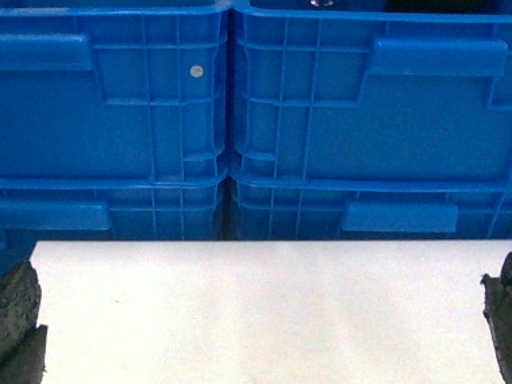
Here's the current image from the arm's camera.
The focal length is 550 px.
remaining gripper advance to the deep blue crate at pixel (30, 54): 317 mm
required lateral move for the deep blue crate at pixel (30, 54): left
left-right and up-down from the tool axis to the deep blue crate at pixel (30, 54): left 149 mm; down 72 mm
